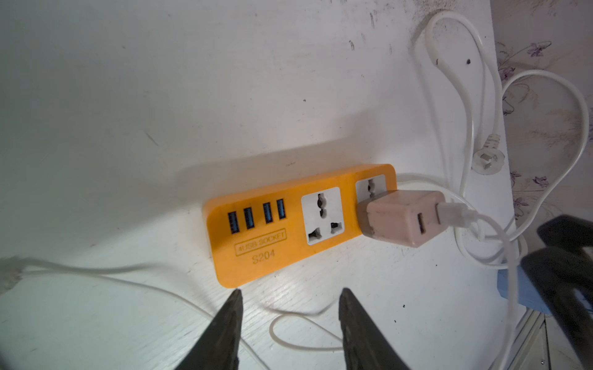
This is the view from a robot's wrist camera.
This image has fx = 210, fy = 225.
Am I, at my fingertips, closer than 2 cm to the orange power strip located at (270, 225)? nope
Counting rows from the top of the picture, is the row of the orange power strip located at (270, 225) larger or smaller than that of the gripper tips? smaller
